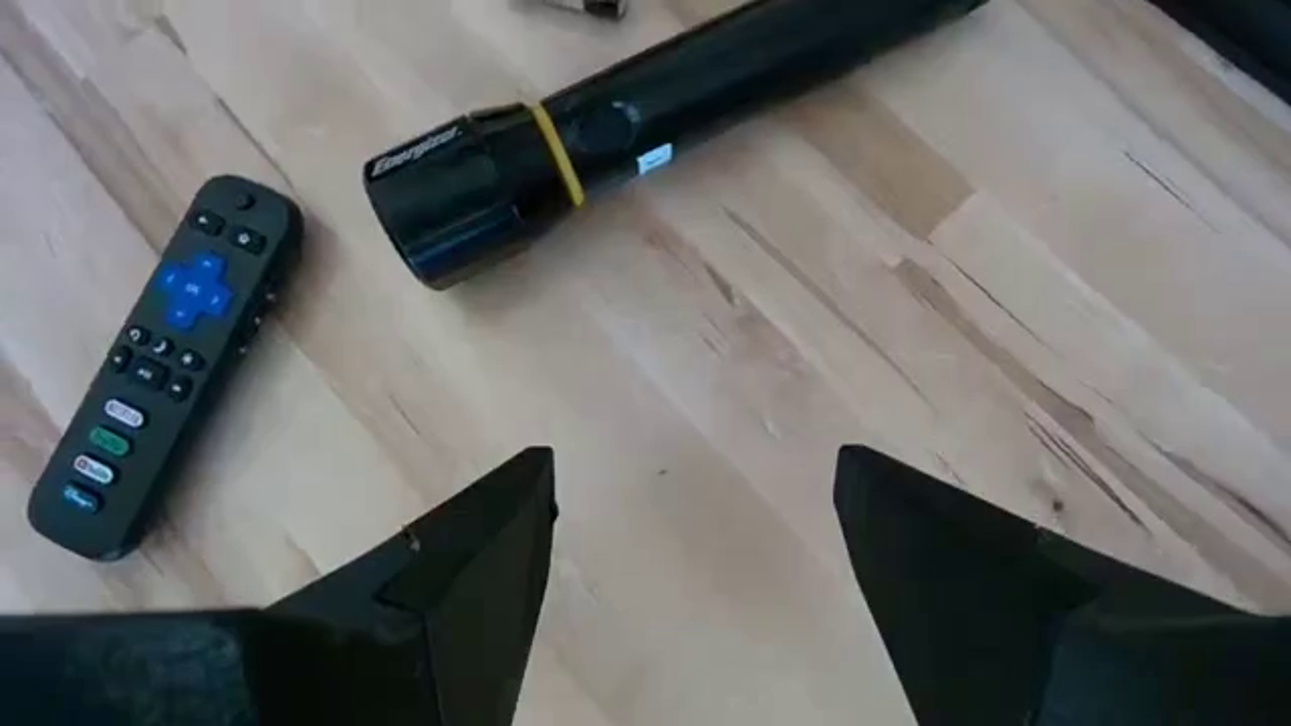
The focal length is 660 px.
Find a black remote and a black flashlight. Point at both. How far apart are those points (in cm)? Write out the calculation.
Black remote: at (190, 329), depth ≈ 22.5 cm
Black flashlight: at (481, 182), depth ≈ 20.2 cm
Offset in the image plane ≈ 11.5 cm
Depth offset = 22.5 − 20.2 = 2.3 cm
Straight-line distance = √(offset in the image plane² + depth offset²) = √(11.5² + 2.3²) = 11.7 cm
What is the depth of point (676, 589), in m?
0.22
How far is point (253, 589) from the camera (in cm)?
23.0
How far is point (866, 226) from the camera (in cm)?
23.6
